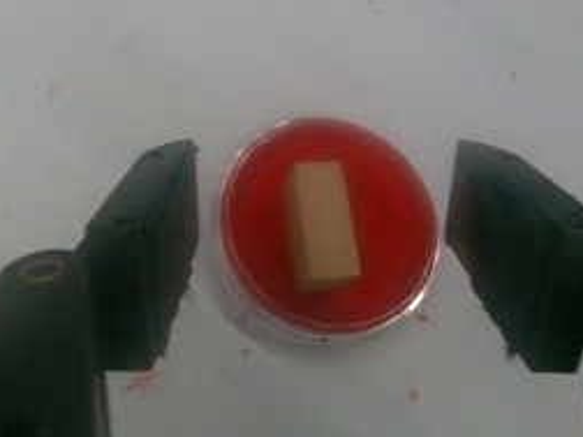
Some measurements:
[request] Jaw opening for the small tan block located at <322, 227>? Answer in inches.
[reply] approx. 0.8 inches
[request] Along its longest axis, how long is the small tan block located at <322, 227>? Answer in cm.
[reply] approx. 3.7 centimeters
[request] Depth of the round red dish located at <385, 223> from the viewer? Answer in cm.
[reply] approx. 17.5 centimeters
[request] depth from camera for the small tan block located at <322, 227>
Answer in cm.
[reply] approx. 14.7 centimeters
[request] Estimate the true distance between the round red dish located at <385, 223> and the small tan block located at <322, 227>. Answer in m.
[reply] approx. 0.037 meters
